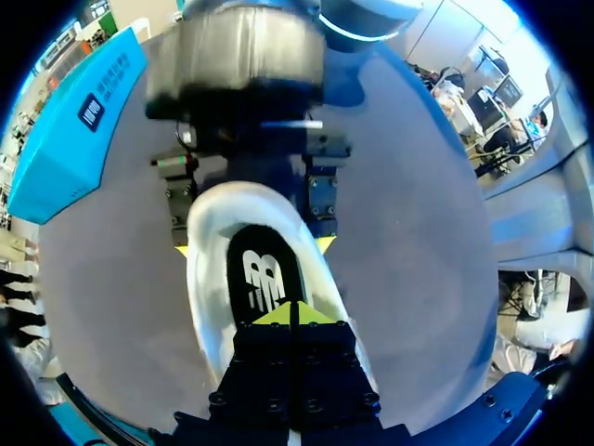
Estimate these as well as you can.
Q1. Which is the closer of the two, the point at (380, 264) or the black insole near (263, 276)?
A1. black insole near (263, 276)

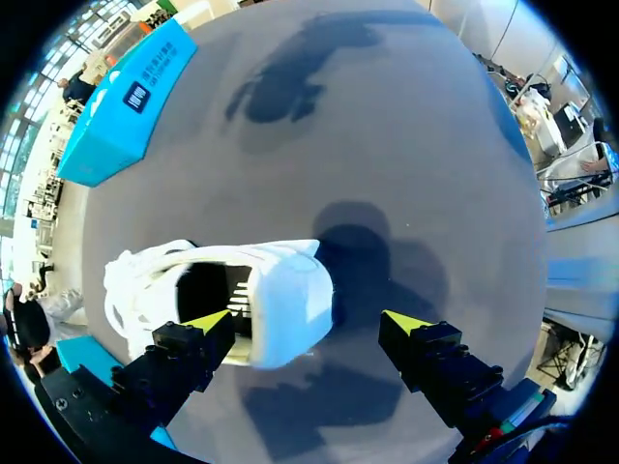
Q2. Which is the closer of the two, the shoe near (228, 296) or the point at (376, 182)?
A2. shoe near (228, 296)

